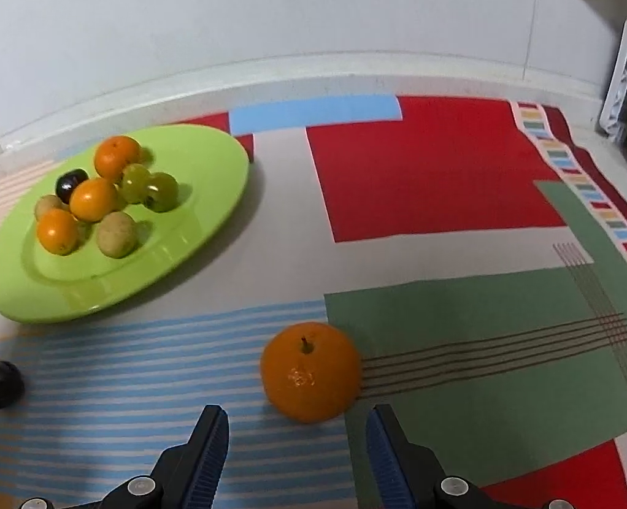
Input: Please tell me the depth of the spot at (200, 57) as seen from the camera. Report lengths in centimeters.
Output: 30.9 centimeters.
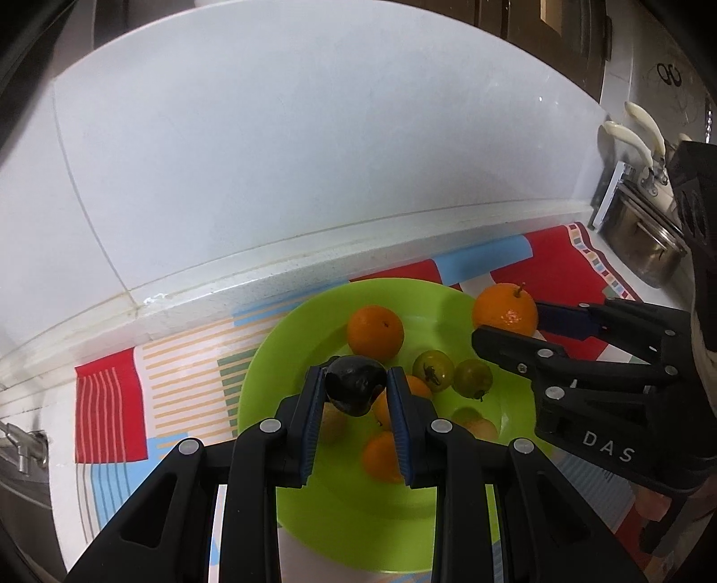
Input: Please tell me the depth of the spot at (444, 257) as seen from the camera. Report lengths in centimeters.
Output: 26.4 centimeters.
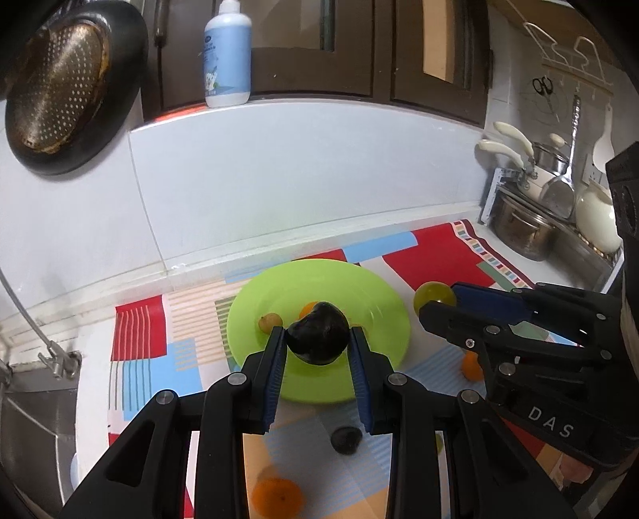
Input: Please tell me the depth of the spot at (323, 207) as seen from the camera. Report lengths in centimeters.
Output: 36.6 centimeters.
